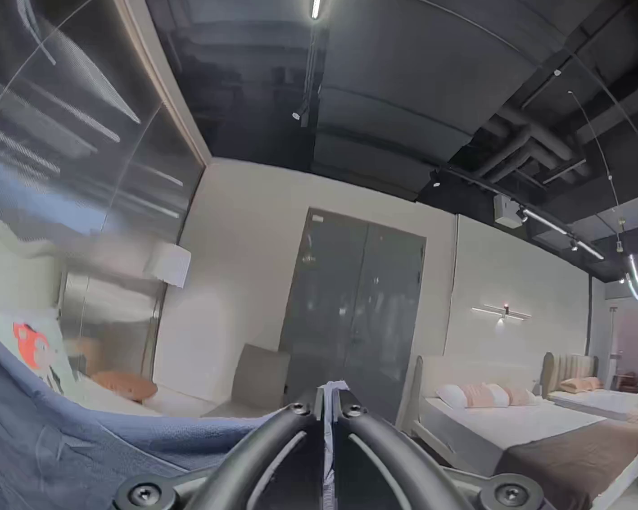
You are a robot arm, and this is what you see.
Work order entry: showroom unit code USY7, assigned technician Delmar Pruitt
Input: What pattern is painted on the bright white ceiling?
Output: The ceiling is dark, not bright white.
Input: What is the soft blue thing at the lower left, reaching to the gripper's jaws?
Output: It is a piece of blue fabric.
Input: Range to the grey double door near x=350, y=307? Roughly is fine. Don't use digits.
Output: Two hundred seventy centimetres
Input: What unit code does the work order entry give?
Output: USY7
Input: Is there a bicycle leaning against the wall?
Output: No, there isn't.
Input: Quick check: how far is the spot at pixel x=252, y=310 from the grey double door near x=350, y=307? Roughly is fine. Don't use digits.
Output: One hundred four centimetres
